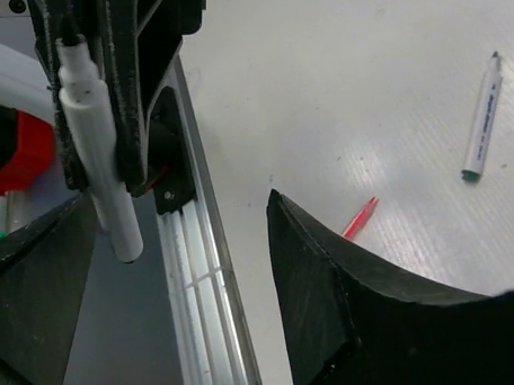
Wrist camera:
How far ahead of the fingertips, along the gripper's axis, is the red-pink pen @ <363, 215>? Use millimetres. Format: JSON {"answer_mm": 133}
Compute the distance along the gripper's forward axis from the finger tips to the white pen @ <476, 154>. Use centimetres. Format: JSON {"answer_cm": 14.0}
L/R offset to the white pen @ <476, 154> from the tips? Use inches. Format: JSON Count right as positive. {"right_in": 9.0}
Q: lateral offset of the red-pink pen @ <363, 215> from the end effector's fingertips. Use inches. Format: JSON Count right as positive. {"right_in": 6.3}
